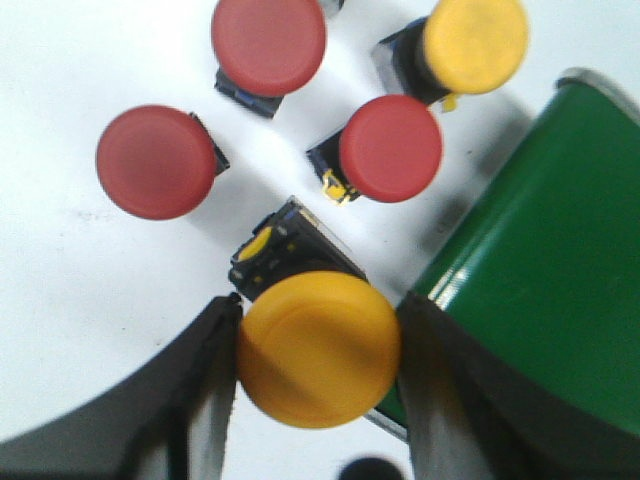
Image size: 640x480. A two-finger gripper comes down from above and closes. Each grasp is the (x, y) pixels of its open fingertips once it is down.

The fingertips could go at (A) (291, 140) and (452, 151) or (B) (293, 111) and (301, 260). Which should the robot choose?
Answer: A

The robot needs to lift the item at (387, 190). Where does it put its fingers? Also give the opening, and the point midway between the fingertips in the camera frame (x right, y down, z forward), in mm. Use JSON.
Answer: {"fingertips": [[371, 73], [376, 222]], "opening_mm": 61, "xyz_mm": [22, -29, 205]}

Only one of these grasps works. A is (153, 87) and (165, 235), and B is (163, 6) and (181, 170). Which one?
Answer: A

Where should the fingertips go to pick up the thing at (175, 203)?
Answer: [[157, 82], [180, 239]]

